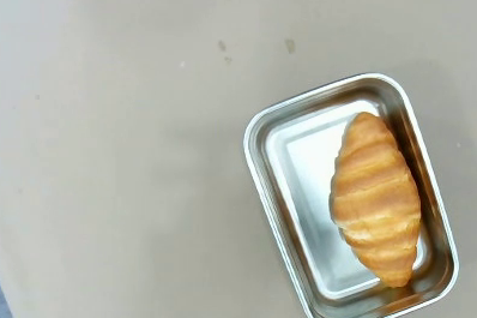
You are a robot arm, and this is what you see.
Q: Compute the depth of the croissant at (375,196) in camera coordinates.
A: 12.9 inches
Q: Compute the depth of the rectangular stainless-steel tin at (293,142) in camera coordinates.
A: 14.3 inches
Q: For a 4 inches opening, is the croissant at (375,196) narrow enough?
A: yes
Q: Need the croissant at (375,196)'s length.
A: 5.0 inches
